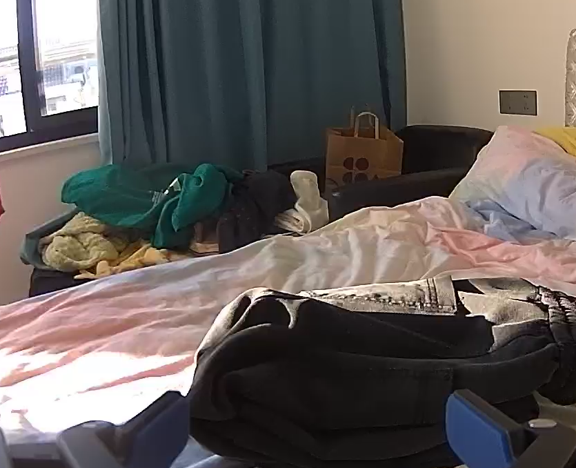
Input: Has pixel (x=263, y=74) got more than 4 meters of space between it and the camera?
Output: no
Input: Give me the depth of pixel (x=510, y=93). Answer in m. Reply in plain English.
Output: Looking through the camera, pixel (x=510, y=93) is about 1.63 meters away.
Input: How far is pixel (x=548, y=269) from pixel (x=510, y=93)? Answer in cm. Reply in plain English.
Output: Measured point to point, pixel (x=548, y=269) and pixel (x=510, y=93) are 112 centimeters apart.
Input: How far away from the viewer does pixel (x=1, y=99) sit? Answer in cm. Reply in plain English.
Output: Pixel (x=1, y=99) sits 177 centimeters from the camera.
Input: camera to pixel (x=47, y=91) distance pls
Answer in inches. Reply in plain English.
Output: From the viewpoint of this photo, pixel (x=47, y=91) is 72 inches away.
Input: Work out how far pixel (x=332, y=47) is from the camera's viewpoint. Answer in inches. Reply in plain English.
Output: The z-distance from the camera to pixel (x=332, y=47) is 79 inches.
